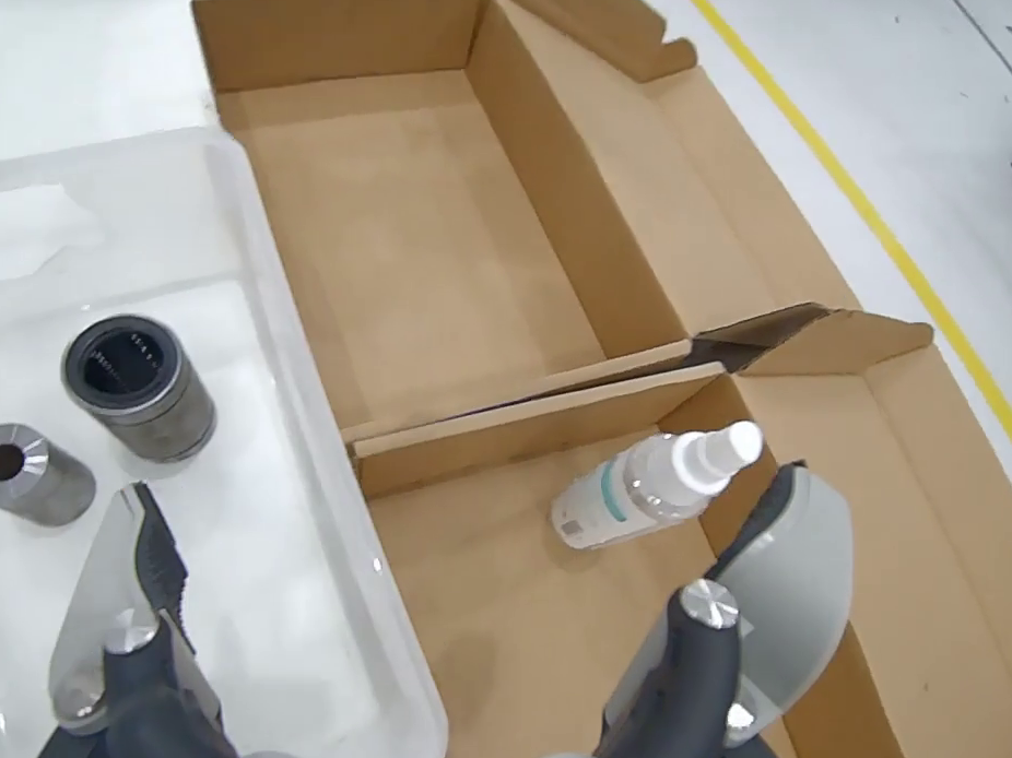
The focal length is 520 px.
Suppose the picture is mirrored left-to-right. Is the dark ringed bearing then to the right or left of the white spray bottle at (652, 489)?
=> Right.
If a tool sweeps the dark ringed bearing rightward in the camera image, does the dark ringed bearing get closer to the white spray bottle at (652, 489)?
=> Yes.
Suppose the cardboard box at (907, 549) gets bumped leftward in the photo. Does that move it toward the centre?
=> Yes.
